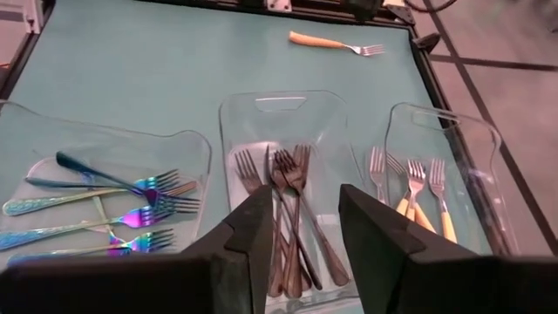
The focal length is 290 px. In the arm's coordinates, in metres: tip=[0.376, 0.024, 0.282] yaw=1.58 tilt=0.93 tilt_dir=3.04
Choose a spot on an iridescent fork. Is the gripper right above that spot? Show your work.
Iridescent fork: pixel (148, 243)
Where the gripper would land: (250, 293)
Gap right in the image ≈ -0.131 m
Gap up in the image ≈ 0.054 m
Image right, in the arm's axes = (cos(yaw), sin(yaw)) = (cos(1.58), sin(1.58)) = (-0.009, 1.000)
Image up, in the arm's axes = (-sin(yaw), cos(yaw)) = (-1.000, -0.009)
Move = gap right * image right + gap up * image up = -0.131 * (-0.009, 1.000) + 0.054 * (-1.000, -0.009) = (-0.053, -0.131) m
New position = tip + move = (0.376, 0.024) + (-0.053, -0.131) = (0.323, -0.107) m
Length of the move = sqrt((-0.053)^2 + (-0.131)^2) = 0.141 m
Lined up (within 0.02 m)? 0.141 >= 0.02, so no
